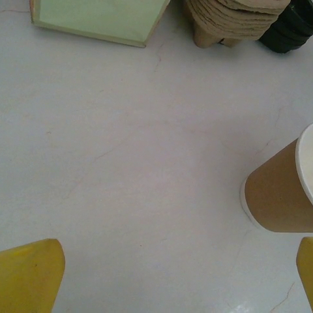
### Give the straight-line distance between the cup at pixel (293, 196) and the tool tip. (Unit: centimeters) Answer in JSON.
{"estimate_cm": 12}

